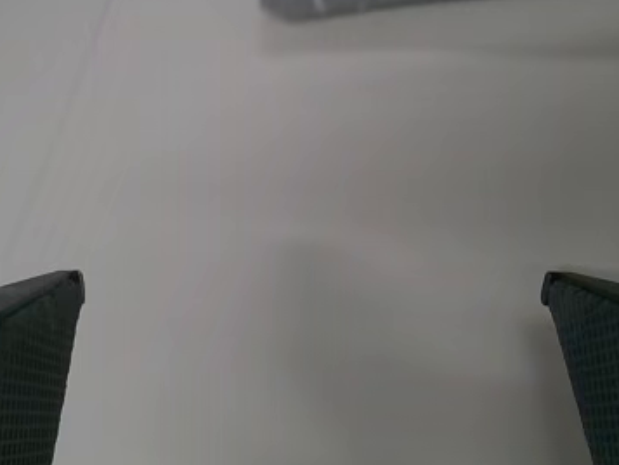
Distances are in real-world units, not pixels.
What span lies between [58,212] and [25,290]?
176 millimetres

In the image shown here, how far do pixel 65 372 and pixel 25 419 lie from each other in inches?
0.78

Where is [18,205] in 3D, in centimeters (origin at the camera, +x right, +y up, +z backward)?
(-12.5, 1.1, -28.2)

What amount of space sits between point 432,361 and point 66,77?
0.220 meters

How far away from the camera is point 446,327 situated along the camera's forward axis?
4.77 inches

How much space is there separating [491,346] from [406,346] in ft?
0.056

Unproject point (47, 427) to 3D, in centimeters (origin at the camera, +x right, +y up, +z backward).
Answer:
(-3.3, -2.5, -8.3)

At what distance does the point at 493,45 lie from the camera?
136mm

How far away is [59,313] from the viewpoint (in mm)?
91

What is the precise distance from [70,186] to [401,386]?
0.562ft

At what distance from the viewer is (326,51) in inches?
6.67

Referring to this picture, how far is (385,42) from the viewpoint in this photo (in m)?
0.158

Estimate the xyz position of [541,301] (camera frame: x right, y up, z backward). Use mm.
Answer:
(35, -10, -106)

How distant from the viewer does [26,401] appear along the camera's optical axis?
0.075 metres

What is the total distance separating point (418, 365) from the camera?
0.404 ft

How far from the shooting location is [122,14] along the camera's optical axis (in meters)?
0.257

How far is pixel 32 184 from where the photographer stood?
0.278 meters

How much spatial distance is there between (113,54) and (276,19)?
0.095 m
